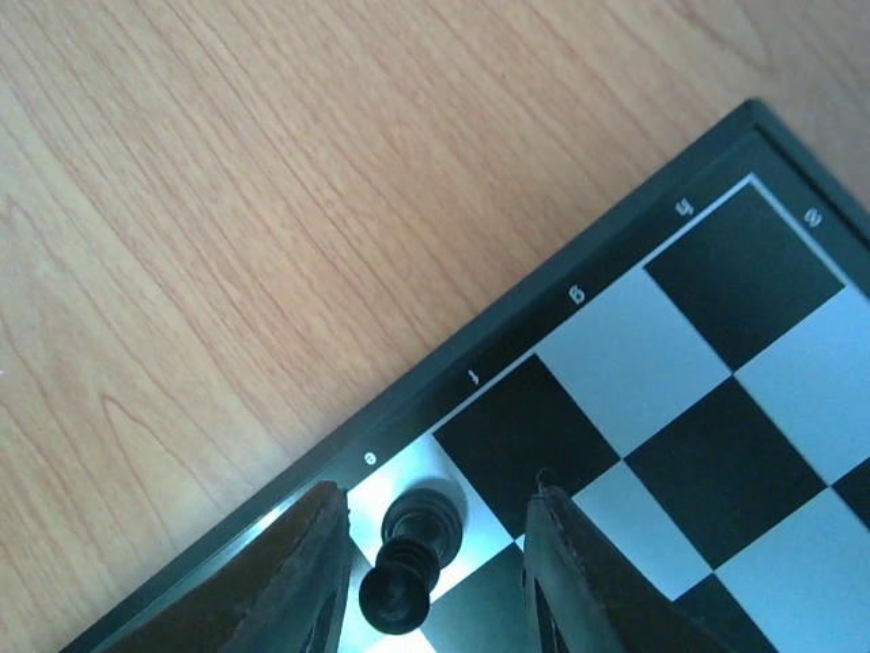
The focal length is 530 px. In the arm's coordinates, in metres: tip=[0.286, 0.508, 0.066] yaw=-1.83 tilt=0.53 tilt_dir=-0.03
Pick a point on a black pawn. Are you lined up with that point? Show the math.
Black pawn: at (422, 561)
Going straight down, the gripper lands at: (460, 477)
Gap right in the image ≈ -0.004 m
Gap up in the image ≈ -0.009 m
Image right, in the arm's axes = (cos(yaw), sin(yaw)) = (cos(-1.83), sin(-1.83)) = (-0.256, -0.967)
Image up, in the arm's axes = (-sin(yaw), cos(yaw)) = (0.967, -0.256)
Move = gap right * image right + gap up * image up = -0.004 * (-0.256, -0.967) + (-0.009) * (0.967, -0.256) = (-0.008, 0.006) m
Goal = tip + move = (0.286, 0.508) + (-0.008, 0.006) = (0.278, 0.514) m
Length of the move = sqrt((-0.008)^2 + 0.006^2) = 0.010 m
Lined up (within 0.02 m)? 0.010 < 0.02, so yes
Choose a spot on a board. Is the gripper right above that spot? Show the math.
Board: at (674, 370)
Going straight down, the gripper lands at: (460, 477)
Gap right in the image ≈ 0.050 m
Gap up in the image ≈ 0.026 m
Image right, in the arm's axes = (cos(yaw), sin(yaw)) = (cos(-1.83), sin(-1.83)) = (-0.256, -0.967)
Image up, in the arm's axes = (-sin(yaw), cos(yaw)) = (0.967, -0.256)
Move = gap right * image right + gap up * image up = 0.050 * (-0.256, -0.967) + 0.026 * (0.967, -0.256) = (0.012, -0.055) m
Goal = tip + move = (0.286, 0.508) + (0.012, -0.055) = (0.298, 0.453) m
Length of the move = sqrt(0.012^2 + (-0.055)^2) = 0.056 m
Lined up (within 0.02 m)? 0.056 >= 0.02, so no
